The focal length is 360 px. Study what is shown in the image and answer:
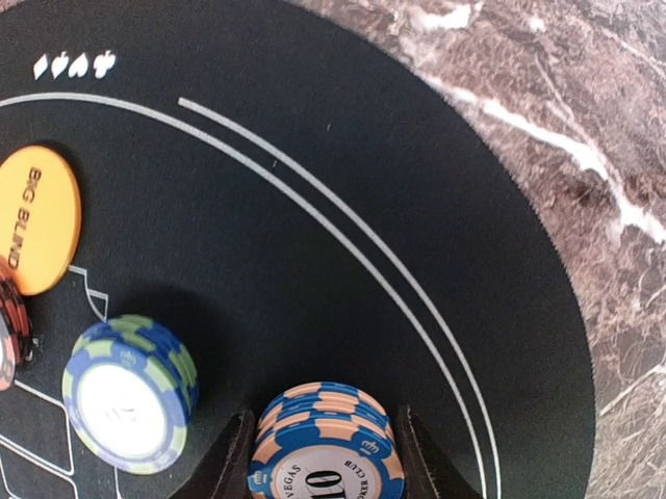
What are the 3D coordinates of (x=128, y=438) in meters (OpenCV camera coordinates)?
(-0.052, 0.051, 0.077)

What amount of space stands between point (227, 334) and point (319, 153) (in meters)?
0.056

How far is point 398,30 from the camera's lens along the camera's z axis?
9.8 cm

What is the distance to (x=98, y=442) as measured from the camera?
0.077m

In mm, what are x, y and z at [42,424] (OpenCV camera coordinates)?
(-105, 65, 93)

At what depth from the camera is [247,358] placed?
95mm

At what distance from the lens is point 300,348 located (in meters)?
0.096

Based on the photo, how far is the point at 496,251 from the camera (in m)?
0.098

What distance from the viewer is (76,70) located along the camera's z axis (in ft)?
0.303

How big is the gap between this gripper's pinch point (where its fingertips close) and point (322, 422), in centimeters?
2.1

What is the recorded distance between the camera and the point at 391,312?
3.82 inches

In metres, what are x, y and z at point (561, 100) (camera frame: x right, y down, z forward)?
(0.086, -0.054, 0.101)

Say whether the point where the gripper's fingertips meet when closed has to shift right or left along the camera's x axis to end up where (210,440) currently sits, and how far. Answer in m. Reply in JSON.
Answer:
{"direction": "left", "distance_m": 0.035}

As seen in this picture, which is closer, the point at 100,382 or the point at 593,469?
the point at 100,382

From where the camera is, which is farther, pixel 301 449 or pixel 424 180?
pixel 424 180

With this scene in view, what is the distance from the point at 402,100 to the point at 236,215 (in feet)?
0.190

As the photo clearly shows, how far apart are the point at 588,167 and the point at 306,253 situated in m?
0.104

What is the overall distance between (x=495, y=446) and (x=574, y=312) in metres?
0.053

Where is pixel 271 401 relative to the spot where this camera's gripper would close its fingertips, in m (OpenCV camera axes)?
(-0.016, -0.008, 0.002)

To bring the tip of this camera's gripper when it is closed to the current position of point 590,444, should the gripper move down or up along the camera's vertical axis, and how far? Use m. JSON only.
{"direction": "down", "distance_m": 0.027}

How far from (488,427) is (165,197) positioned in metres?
0.124

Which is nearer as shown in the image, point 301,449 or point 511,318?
point 301,449

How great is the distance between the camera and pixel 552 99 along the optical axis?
10.1 centimetres

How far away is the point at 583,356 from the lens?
0.100m

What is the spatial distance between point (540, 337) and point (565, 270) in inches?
0.92
